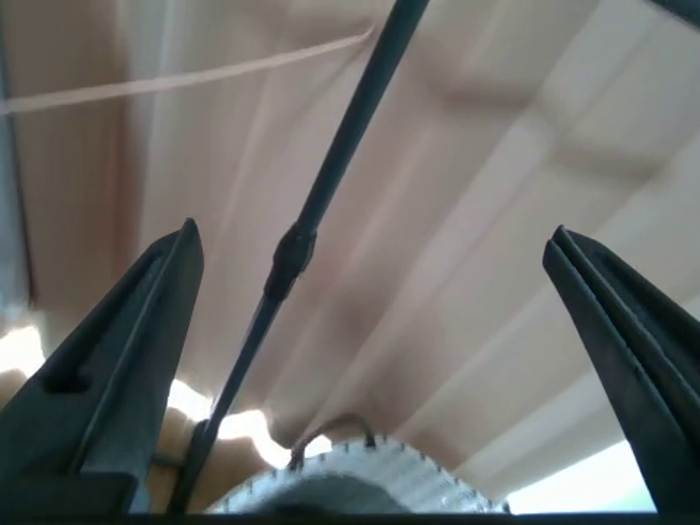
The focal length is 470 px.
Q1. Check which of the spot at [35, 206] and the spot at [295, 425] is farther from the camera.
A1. spot at [295, 425]

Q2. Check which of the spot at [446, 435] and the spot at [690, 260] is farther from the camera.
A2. spot at [446, 435]

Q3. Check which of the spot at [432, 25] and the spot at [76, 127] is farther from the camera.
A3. spot at [76, 127]

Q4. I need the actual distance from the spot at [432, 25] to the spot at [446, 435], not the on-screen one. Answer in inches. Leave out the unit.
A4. 30.1

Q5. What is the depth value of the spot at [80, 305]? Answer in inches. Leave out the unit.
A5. 35.8

